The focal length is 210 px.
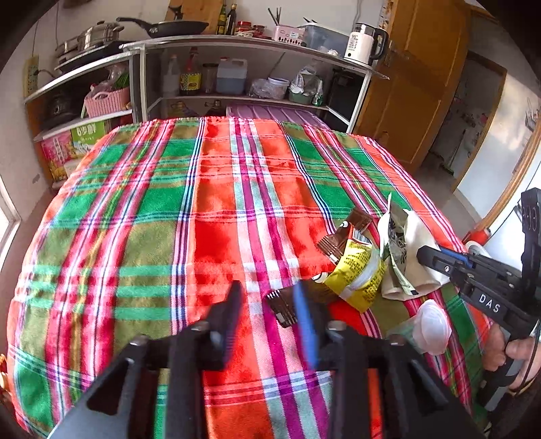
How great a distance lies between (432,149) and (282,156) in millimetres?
3244

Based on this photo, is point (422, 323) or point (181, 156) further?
point (181, 156)

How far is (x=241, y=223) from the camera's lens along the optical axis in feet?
0.58

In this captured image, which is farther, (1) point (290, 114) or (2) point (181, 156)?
(1) point (290, 114)

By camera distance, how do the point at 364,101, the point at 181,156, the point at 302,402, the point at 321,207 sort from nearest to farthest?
the point at 302,402, the point at 321,207, the point at 181,156, the point at 364,101

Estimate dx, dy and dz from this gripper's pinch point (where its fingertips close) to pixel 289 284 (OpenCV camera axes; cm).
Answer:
(1.6, 0.3, 1.5)

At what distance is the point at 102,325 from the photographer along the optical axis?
96mm

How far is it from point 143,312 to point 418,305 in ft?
0.75

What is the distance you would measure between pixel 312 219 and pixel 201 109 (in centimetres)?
114.7

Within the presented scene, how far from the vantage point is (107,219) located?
153mm

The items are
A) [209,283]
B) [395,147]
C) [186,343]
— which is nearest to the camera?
[186,343]

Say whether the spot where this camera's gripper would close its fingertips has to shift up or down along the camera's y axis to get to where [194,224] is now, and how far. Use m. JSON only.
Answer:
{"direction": "up", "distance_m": 0.041}

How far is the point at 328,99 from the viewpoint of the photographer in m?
1.08

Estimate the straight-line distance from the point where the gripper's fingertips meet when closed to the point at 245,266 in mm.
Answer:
27

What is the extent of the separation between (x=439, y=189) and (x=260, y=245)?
8.134ft

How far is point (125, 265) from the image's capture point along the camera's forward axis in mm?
128

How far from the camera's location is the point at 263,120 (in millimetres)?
333

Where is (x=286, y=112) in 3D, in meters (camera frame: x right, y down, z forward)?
(0.107, -0.673, 1.027)

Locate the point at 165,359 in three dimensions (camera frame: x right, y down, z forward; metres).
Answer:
(-0.040, 0.049, 0.063)

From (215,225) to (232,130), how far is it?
203 millimetres

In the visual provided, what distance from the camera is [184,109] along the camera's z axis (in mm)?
962

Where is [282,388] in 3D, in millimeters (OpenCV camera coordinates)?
(9, 92, 97)

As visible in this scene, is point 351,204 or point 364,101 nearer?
point 351,204

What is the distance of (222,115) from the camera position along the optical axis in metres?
1.02

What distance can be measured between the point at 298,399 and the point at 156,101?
1159 mm

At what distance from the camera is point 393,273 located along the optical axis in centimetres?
14.3

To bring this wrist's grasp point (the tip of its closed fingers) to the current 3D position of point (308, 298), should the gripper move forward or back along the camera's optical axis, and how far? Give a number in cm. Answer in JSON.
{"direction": "back", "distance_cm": 3.4}
